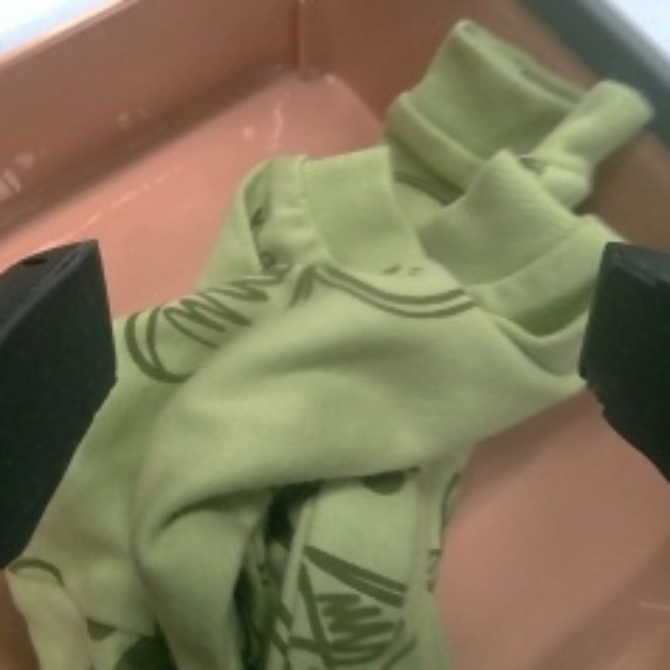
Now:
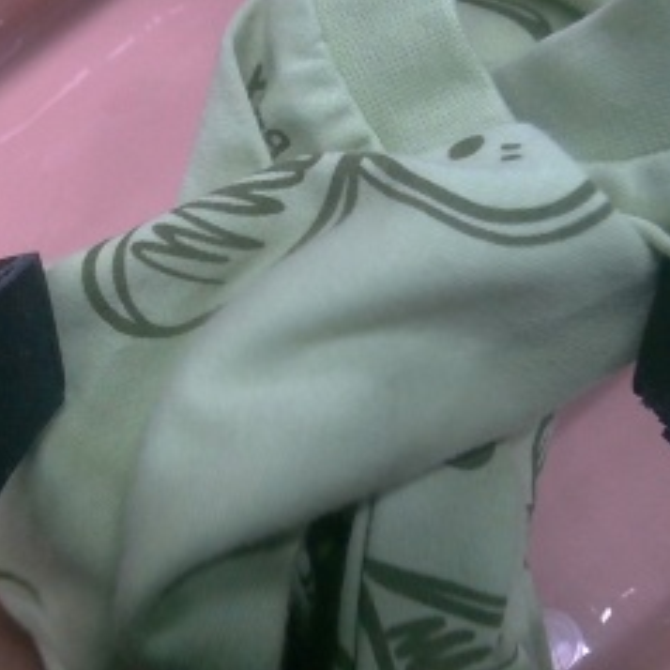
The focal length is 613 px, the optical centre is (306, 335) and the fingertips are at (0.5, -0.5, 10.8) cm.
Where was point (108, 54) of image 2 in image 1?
[112, 205]
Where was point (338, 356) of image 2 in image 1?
[289, 383]
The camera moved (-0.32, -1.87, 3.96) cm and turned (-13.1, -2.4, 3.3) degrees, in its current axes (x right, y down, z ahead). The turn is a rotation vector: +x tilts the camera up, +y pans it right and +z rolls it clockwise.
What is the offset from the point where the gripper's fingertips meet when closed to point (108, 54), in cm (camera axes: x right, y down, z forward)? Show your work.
In image 1: (112, 205)
Lens distortion: small
Corrected for the turn = (112, 205) rotated by (13.1, 2.4, -3.3) degrees = (114, 63)
Parallax in y = 63 − 54 = 9 px, too small to triangulate
Estimated depth ≈ 15.7 cm
Right of the camera = (x − centre x) × depth ÷ focal length = (108 − 306) × 15.7 ÷ 613 = -5.1 cm
Down from the camera = (y − centre y) × depth ÷ focal length = (54 − 335) × 15.7 ÷ 613 = -7.2 cm
Offset = (right, down, depth) − fingertips = (-5.1, -7.2, 15.7) − (0.5, -0.5, 10.8) = (-5.6, -6.7, 4.9) cm
Between the fingers? no
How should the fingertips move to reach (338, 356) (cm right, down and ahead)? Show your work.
In image 1: (289, 383)
Lens distortion: small
Corrected for the turn = (289, 383) rotated by (13.1, 2.4, -3.3) degrees = (313, 242)
Parallax in y = 242 − 356 = -114 px
Pixels from centre = 242 − 335 = -93 px
Depth = (focal length × move down − pixels from centre × move ahead) ÷ parallax = (613 × (-1.87) − (-93) × 3.96) ÷ (-114) = (-1146.31 − (-368.28)) ÷ (-114) = -778.03 ÷ (-114) = 6.8 cm
Right of the camera = (x − centre x) × depth ÷ focal length = (338 − 306) × 6.8 ÷ 613 = 0.4 cm
Down from the camera = (y − centre y) × depth ÷ focal length = (356 − 335) × 6.8 ÷ 613 = 0.2 cm
Offset = (right, down, depth) − fingertips = (0.4, 0.2, 6.8) − (0.5, -0.5, 10.8) = (-0.1, 0.7, -4.0) cm
Between the fingers? maybe
